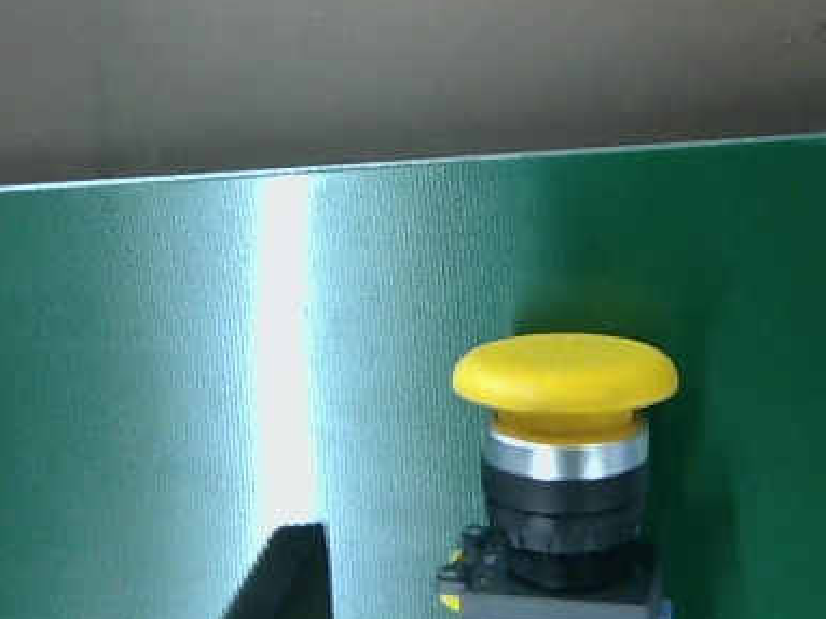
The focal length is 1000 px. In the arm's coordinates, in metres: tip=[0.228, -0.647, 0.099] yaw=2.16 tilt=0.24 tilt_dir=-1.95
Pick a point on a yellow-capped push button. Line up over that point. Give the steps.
Yellow-capped push button: at (557, 387)
Spot straight below the gripper: (636, 509)
Offset right in the picture ~ -0.013 m
Offset up in the picture ~ 0.023 m
Picture right, in the arm's axes = (cos(yaw), sin(yaw)) = (cos(2.16), sin(2.16)) = (-0.556, 0.831)
Picture up, in the arm's axes = (-sin(yaw), cos(yaw)) = (-0.831, -0.556)
Move = offset right * picture right + offset up * picture up = -0.013 * (-0.556, 0.831) + 0.023 * (-0.831, -0.556) = (-0.012, -0.024) m
Goal = tip + move = (0.228, -0.647) + (-0.012, -0.024) = (0.216, -0.671) m
Length of the move = sqrt((-0.012)**2 + (-0.024)**2) = 0.027 m
Lined up already (within 0.02 m)? 0.027 >= 0.02, so no
